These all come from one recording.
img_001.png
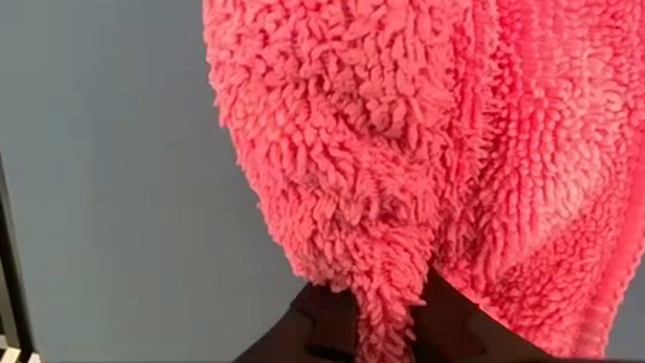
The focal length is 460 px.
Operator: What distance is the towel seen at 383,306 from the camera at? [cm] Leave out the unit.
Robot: 8.1
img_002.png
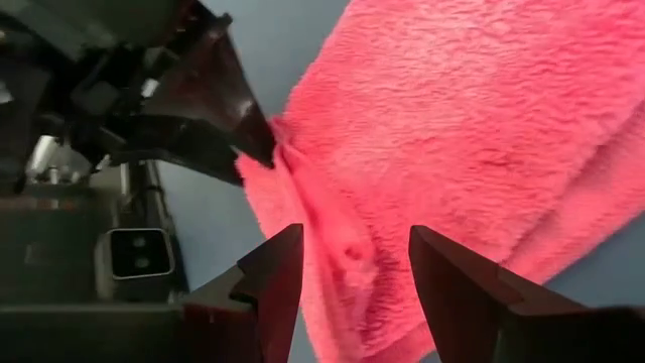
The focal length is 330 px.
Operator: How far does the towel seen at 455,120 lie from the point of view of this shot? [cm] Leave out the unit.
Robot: 13.2
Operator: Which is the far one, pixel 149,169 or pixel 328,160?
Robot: pixel 149,169
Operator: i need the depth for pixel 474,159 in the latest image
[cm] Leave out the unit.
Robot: 12.5
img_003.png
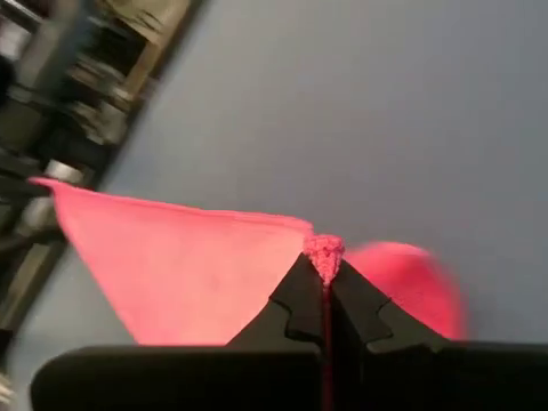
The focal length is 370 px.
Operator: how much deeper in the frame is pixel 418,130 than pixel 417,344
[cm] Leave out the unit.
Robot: 17.7
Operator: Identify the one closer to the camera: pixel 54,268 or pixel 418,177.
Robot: pixel 418,177
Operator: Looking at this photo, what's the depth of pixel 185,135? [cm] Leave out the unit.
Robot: 46.9
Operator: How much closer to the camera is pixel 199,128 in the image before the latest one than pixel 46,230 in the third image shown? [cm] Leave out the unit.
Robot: 40.9
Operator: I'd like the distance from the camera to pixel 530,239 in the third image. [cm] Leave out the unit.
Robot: 16.6
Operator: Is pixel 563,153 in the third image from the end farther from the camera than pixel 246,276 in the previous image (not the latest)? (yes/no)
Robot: yes
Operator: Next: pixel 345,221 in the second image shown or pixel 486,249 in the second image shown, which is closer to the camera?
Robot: pixel 486,249 in the second image shown
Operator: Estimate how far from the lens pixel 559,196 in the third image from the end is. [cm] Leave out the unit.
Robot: 10.4
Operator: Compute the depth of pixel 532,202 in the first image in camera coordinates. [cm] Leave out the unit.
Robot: 10.5
